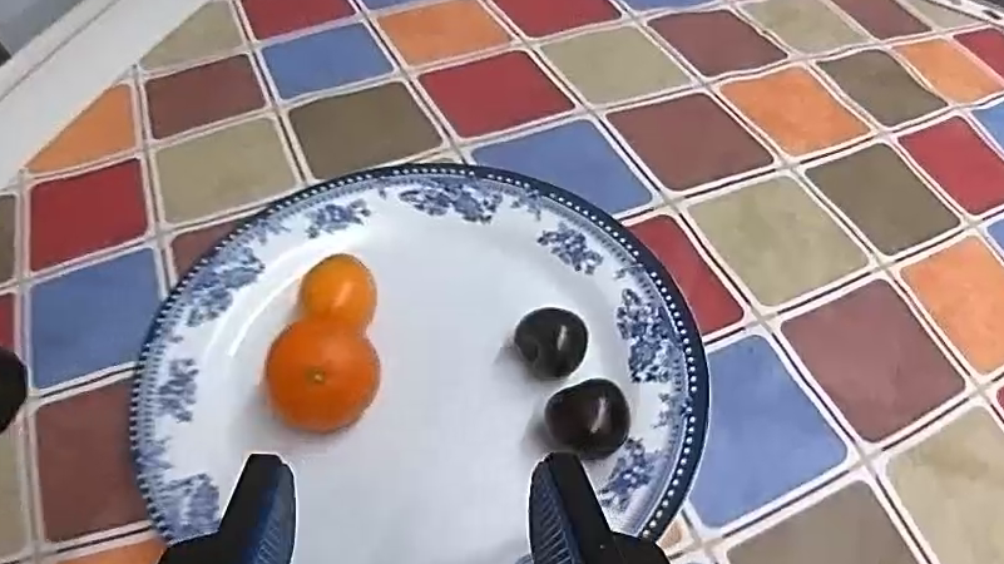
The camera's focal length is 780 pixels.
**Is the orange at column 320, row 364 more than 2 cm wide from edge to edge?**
Yep

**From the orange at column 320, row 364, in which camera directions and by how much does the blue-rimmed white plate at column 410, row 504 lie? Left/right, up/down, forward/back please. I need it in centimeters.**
Right 3.1 cm; down 4.9 cm; back 0.2 cm

